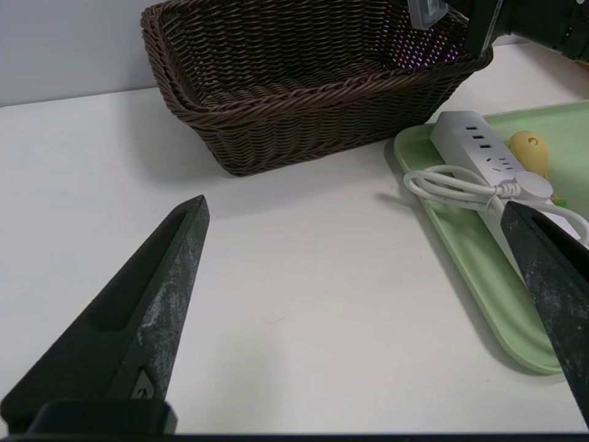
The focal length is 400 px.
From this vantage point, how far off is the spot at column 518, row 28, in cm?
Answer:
28.0 centimetres
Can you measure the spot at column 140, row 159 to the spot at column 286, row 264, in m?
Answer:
0.199 metres
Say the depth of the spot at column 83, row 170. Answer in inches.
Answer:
15.9 inches
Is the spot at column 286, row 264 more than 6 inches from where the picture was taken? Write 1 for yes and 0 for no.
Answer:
1
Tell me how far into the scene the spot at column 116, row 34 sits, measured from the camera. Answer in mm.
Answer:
440 millimetres
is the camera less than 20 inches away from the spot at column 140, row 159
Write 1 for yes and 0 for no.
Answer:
1
